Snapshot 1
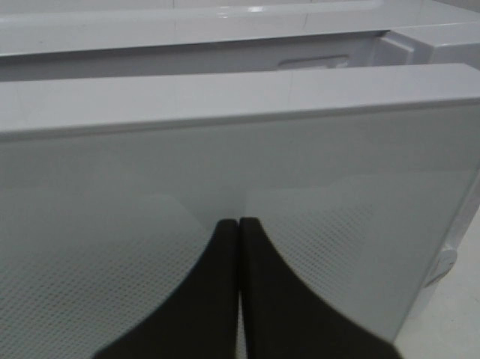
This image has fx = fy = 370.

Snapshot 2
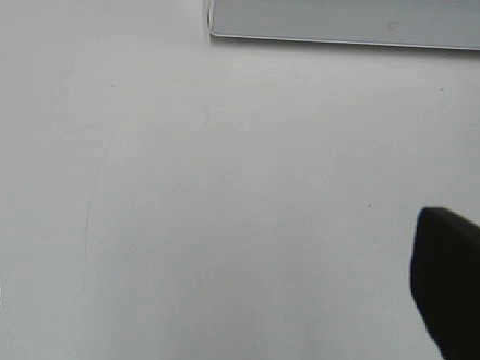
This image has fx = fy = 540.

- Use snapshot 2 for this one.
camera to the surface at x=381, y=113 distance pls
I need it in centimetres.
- around 49.5cm
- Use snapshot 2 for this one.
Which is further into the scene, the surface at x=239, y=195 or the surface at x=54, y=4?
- the surface at x=54, y=4
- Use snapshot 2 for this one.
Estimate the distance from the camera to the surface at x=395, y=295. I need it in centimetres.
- around 39.2cm
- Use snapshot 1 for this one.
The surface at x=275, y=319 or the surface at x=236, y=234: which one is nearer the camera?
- the surface at x=275, y=319
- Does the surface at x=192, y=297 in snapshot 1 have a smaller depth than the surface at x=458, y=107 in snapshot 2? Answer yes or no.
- yes
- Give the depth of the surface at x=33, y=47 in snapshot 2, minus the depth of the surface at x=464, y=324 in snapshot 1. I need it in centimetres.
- 18.0cm
